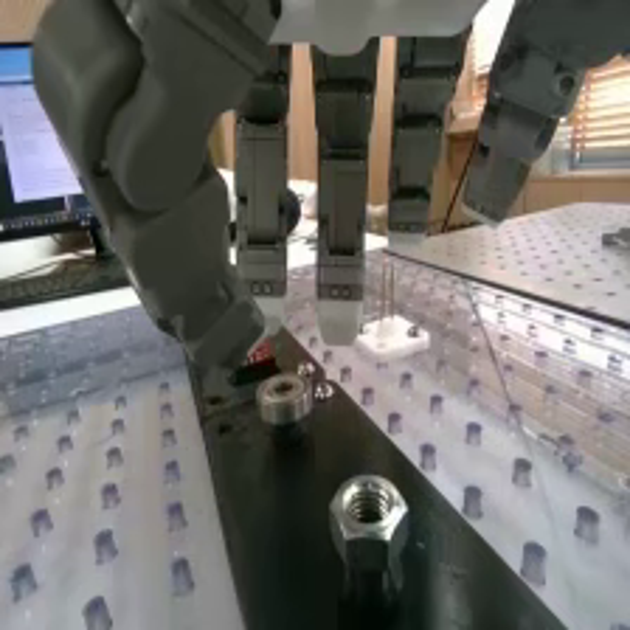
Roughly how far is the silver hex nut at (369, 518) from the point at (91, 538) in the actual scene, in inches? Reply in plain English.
Somewhere around 4.1 inches.
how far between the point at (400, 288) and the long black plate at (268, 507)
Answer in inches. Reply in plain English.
I'd say 9.5 inches.
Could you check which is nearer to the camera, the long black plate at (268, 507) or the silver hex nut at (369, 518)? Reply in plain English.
It's the silver hex nut.
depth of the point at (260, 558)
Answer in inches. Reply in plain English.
Close to 4.6 inches.
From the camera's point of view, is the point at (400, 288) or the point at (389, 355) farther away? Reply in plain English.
The point at (400, 288) sits farther back.
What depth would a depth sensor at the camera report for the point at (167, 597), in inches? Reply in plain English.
Somewhere near 4.6 inches.
